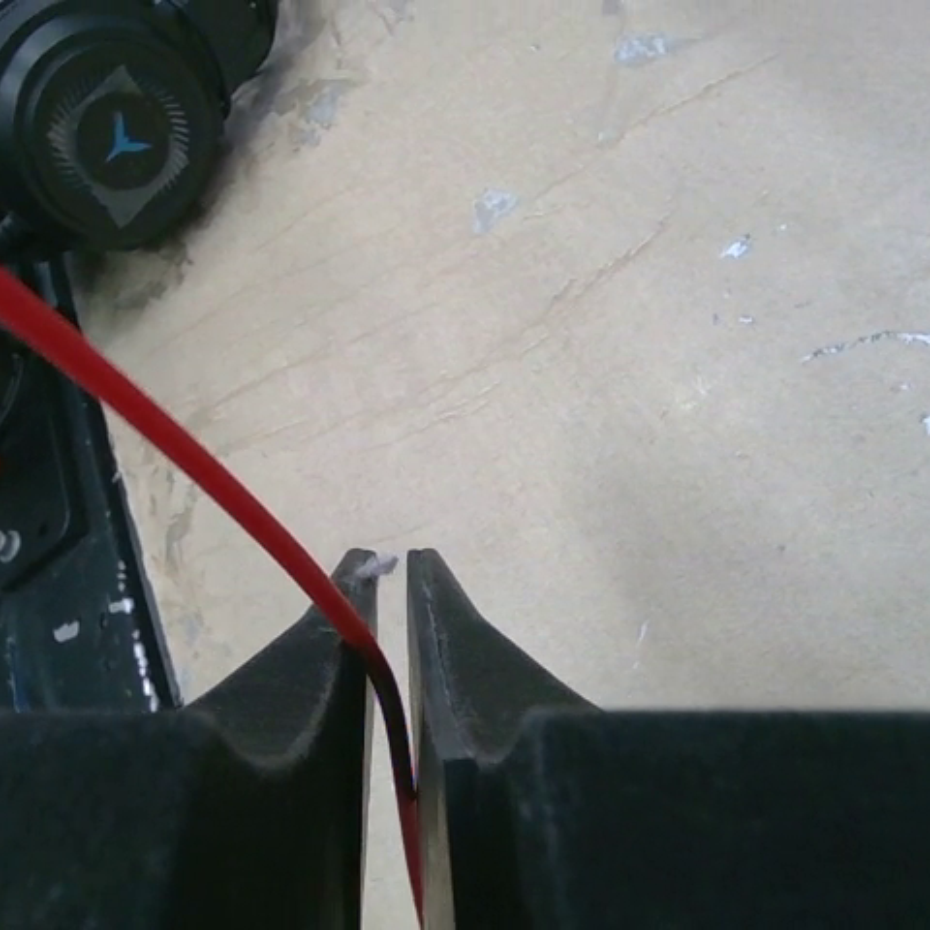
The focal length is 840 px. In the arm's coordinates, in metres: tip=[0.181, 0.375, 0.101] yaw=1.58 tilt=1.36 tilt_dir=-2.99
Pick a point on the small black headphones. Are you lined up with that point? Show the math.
Small black headphones: at (49, 111)
Where the gripper would land if lowered straight down: (577, 658)
Gap right in the image ≈ -0.151 m
Gap up in the image ≈ 0.199 m
Image right, in the arm's axes = (cos(yaw), sin(yaw)) = (cos(1.58), sin(1.58)) = (-0.009, 1.000)
Image up, in the arm's axes = (-sin(yaw), cos(yaw)) = (-1.000, -0.009)
Move = gap right × image right + gap up × image up = -0.151 × (-0.009, 1.000) + 0.199 × (-1.000, -0.009) = (-0.198, -0.153) m
Goal = tip + move = (0.181, 0.375) + (-0.198, -0.153) = (-0.017, 0.222) m
Distance to move = √((-0.198)² + (-0.153)²) = 0.250 m
Lined up (within 0.02 m)? 0.250 ≥ 0.02, so no
